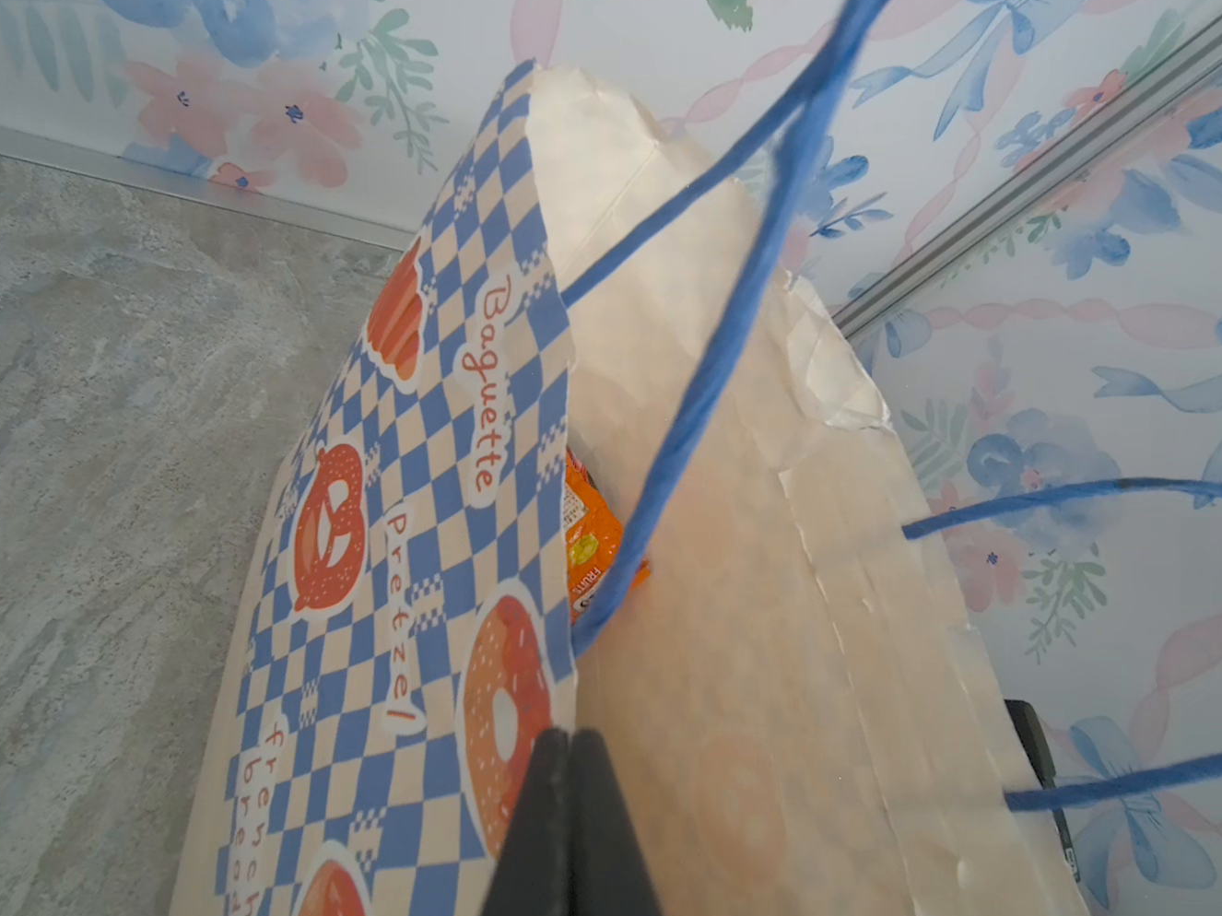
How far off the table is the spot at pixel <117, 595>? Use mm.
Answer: 0
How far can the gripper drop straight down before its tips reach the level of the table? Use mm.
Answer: 275
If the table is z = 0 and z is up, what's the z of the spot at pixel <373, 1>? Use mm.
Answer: 147
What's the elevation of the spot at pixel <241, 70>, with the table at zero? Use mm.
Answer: 73
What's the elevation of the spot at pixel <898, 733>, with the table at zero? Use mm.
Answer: 238
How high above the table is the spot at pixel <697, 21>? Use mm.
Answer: 232
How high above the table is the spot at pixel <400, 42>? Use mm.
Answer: 129
